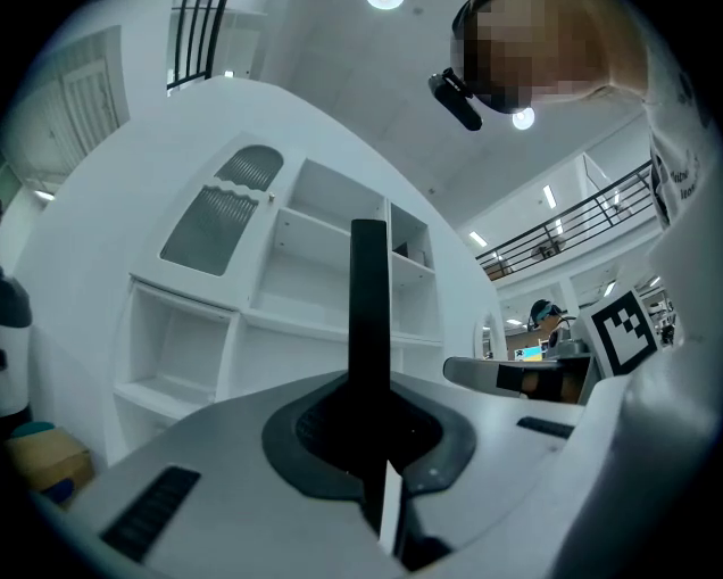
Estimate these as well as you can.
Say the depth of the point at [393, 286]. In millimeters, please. Looks like 905 millimeters.
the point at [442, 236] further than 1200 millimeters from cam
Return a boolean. True
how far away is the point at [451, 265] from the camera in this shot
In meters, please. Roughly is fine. Approximately 1.41 meters.
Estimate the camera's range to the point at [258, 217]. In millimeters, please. 408 millimeters.
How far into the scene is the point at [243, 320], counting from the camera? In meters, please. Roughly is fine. It's about 0.40 meters away.
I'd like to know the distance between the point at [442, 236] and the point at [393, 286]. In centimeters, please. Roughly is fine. My estimate is 100 centimeters.
